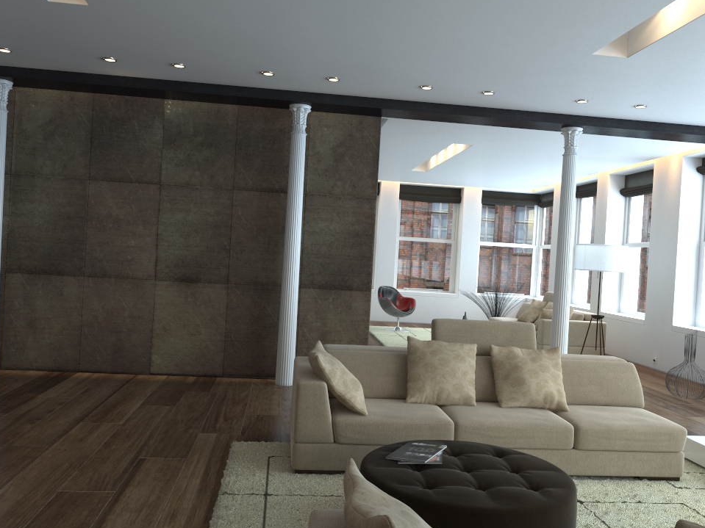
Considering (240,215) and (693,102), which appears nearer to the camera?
(693,102)

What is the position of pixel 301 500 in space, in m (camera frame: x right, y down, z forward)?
(-0.28, 1.29, 3.57)

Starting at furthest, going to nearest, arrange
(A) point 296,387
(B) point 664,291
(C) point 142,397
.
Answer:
(B) point 664,291 → (C) point 142,397 → (A) point 296,387

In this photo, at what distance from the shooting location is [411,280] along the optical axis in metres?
14.4

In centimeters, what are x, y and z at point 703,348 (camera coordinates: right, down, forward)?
(445, 107, 822)

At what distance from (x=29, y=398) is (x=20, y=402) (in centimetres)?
17

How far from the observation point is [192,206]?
6885 millimetres

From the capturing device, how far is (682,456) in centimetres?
425

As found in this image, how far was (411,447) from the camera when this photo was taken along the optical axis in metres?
3.44

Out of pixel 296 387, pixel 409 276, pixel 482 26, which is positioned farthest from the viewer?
pixel 409 276

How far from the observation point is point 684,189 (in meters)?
8.90

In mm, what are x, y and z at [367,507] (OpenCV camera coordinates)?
(40, 626, 1680)

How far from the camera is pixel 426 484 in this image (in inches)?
118

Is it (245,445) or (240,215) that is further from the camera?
(240,215)

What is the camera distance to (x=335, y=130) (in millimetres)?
7027

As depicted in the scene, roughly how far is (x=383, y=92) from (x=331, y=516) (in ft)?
16.6

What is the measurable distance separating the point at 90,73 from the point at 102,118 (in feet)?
1.86

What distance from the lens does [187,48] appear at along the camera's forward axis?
5365 millimetres

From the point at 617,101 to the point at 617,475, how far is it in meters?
3.64

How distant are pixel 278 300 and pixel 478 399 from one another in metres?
2.97

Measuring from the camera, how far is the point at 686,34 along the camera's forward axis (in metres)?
4.37

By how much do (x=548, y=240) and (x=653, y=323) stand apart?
5.03m

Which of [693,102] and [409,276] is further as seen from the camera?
[409,276]
